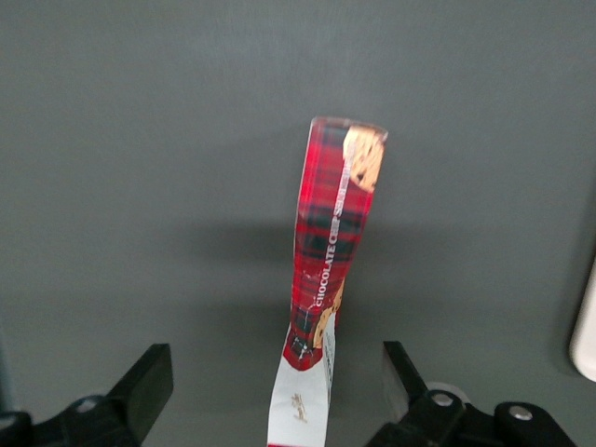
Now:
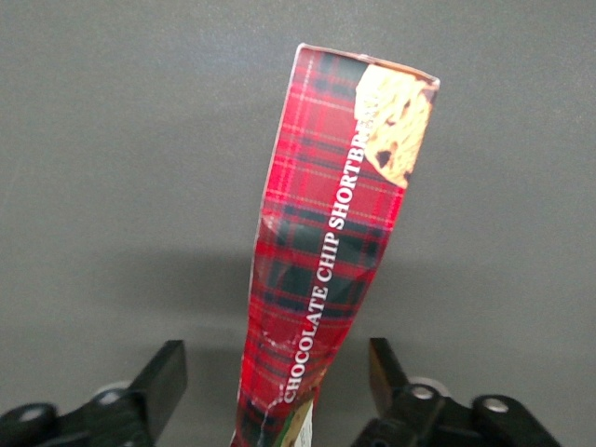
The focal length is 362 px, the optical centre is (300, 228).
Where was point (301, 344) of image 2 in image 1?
[323, 275]
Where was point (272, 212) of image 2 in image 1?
[303, 209]
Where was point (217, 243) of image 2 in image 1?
[264, 221]
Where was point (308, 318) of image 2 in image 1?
[326, 262]
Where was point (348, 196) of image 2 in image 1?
[342, 198]
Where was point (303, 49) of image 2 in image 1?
[315, 120]
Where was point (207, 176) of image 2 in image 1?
[254, 177]
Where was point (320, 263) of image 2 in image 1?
[330, 233]
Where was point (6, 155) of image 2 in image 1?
[127, 173]
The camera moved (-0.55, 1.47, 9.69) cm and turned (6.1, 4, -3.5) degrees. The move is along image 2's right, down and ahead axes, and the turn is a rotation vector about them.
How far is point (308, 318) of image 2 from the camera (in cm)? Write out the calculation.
In image 1: (326, 262)
Lens distortion: small
Without the rotation = (326, 262) rotated by (-6.1, -4, 3.5) degrees = (298, 302)
Parallax in y = 302 - 318 = -16 px
Pixels from centre = 302 - 228 = 74 px
Depth = (focal length * move down - pixels from centre * move ahead) / parallax = (362 * 1.47 - 74 * 9.69) / (-16) = (532.14 - 717.06) / (-16) = -184.92 / (-16) = 11.6 cm
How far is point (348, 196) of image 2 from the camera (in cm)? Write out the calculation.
In image 1: (342, 198)
Lens distortion: small
Without the rotation = (342, 198) rotated by (-6.1, -4, 3.5) degrees = (317, 238)
Parallax in y = 238 - 196 = 42 px
Pixels from centre = 238 - 228 = 10 px
Depth = (focal length * move down - pixels from centre * move ahead) / parallax = (362 * 1.47 - 10 * 9.69) / 42 = (532.14 - 96.9) / 42 = 435.24 / 42 = 10.4 cm
